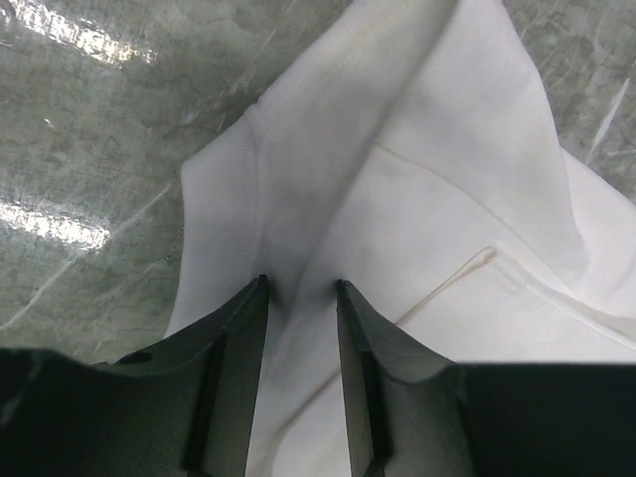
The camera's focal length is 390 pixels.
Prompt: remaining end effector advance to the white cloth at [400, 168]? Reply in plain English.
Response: Along the tool axis, the white cloth sits beyond the tool tip by 0.034 m.

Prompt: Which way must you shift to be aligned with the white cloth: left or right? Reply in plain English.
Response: The lateral correction needed for the white cloth is to the right.

